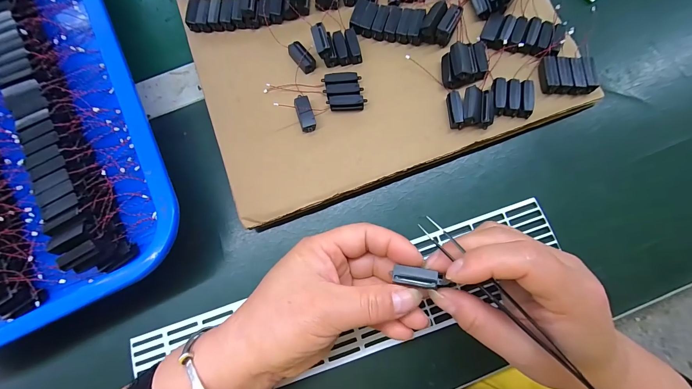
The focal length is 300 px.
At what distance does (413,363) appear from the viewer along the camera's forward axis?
0.22 metres

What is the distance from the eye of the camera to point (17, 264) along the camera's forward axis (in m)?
0.23

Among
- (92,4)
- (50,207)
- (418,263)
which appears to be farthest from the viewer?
(92,4)

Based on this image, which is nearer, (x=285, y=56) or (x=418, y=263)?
(x=418, y=263)

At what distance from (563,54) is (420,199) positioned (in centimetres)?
16.5

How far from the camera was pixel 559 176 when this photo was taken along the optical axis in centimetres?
24.6

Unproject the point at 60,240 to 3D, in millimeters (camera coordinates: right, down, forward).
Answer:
(-202, 32, 213)

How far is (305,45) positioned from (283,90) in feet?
0.14

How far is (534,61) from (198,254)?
0.32 m

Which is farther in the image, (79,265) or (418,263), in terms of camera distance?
(79,265)

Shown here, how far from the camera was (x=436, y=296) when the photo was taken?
18.1 cm

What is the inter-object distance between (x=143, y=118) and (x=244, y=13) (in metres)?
0.12

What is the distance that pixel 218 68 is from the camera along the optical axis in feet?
0.88

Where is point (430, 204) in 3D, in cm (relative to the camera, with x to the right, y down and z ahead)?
(6.9, 0.8, 24.6)

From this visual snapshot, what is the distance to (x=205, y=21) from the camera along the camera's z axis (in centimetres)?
26.5

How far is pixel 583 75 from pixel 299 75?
0.23 metres

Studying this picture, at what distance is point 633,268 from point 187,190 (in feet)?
1.20

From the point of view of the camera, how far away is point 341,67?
25.9cm

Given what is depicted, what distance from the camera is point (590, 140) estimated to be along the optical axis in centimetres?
25.2

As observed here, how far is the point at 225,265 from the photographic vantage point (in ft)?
0.80

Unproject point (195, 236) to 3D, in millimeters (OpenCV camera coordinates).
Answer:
(-124, 35, 247)

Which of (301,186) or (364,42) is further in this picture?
(364,42)

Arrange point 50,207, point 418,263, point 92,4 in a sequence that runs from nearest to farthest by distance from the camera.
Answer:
point 418,263 → point 50,207 → point 92,4
